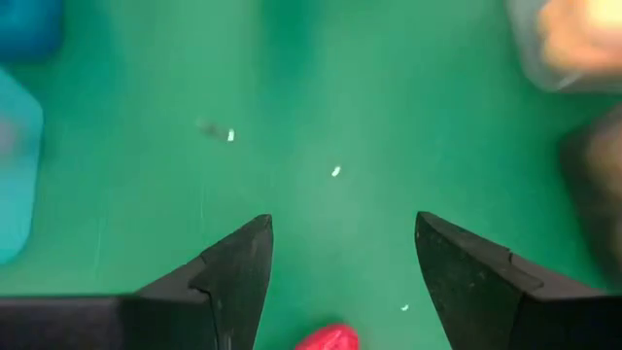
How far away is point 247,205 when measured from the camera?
8.45 inches

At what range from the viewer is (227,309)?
68 mm

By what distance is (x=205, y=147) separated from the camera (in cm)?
22.3

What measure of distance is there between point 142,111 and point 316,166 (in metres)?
0.133

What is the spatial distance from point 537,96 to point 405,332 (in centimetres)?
21.4

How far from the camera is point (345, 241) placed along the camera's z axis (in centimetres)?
21.3

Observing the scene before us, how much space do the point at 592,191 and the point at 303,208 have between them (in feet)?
0.704

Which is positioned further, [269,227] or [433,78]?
[433,78]

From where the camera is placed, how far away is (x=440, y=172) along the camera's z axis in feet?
0.758

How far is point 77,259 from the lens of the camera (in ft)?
0.643

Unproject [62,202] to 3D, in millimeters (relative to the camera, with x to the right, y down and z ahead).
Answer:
(-163, 18, 203)

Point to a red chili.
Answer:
[328,337]

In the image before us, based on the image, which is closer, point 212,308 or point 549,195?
point 212,308

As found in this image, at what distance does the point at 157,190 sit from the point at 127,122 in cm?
5.6

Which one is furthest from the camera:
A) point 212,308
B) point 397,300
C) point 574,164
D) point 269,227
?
point 574,164

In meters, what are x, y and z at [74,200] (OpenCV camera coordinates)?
(-0.156, 0.017, 0.205)

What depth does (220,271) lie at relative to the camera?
0.217ft

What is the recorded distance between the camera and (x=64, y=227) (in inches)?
7.87
